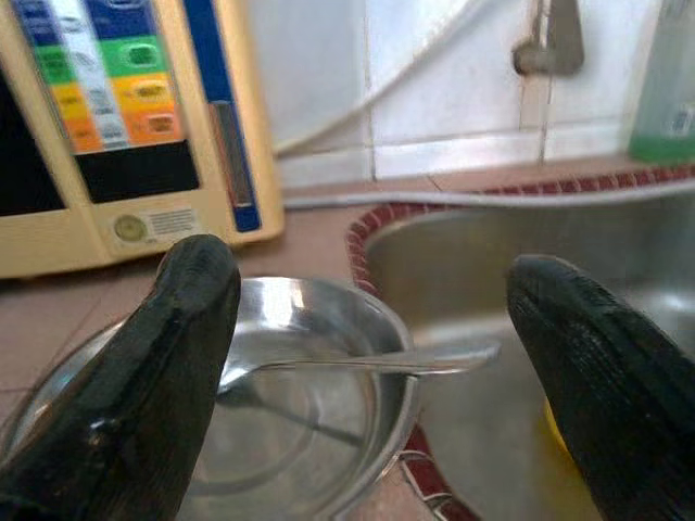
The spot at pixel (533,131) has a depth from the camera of 47.8 centimetres.
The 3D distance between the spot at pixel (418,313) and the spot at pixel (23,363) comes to 31.2 centimetres.
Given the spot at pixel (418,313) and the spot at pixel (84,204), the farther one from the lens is the spot at pixel (418,313).
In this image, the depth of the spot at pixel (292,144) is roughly 44.0 centimetres.
